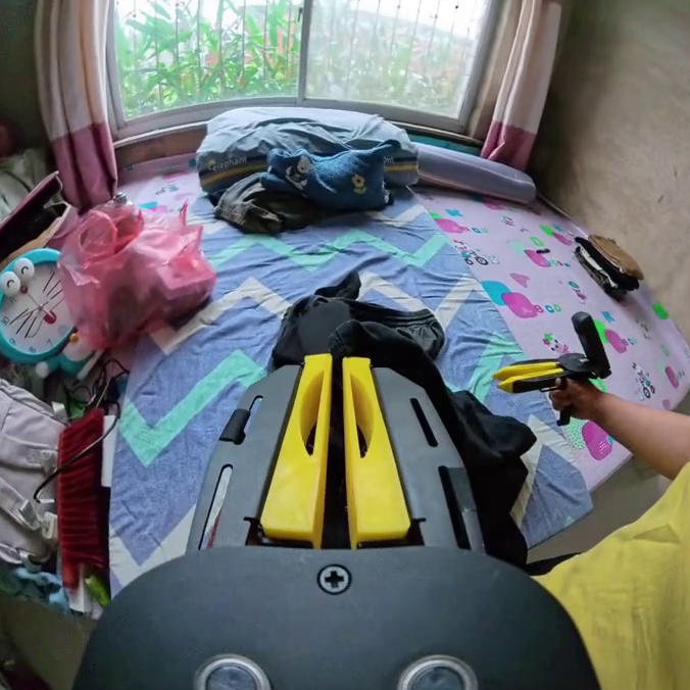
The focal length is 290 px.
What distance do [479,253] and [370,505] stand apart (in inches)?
49.34

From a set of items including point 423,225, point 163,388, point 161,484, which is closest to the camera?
point 161,484

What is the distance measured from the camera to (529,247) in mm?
1262

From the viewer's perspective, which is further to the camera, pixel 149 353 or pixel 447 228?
pixel 447 228

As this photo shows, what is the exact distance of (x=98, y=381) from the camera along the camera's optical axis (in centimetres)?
55.8

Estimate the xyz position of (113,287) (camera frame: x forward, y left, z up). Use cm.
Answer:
(53.1, 53.4, 14.0)

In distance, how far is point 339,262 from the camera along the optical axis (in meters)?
0.852

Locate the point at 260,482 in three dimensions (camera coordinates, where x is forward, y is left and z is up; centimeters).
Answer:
(6.9, 2.3, -3.6)

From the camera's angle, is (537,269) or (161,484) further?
(537,269)

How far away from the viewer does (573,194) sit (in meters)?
1.535

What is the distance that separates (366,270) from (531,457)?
2.179 ft

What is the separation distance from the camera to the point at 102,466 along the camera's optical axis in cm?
41.0

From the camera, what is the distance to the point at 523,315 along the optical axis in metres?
0.908

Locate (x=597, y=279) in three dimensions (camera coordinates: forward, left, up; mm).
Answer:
(1202, -1407, 389)

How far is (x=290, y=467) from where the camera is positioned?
0.073 m

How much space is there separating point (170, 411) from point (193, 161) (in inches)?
65.04

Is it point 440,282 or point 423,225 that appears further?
point 423,225

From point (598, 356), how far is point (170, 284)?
0.885 meters

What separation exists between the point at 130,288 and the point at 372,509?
73.9 centimetres

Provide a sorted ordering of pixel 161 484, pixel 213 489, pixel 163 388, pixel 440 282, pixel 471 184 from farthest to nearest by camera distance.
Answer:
pixel 471 184
pixel 440 282
pixel 163 388
pixel 161 484
pixel 213 489

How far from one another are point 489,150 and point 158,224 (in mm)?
2112

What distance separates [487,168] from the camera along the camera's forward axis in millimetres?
1433

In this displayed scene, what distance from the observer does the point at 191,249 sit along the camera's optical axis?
639mm
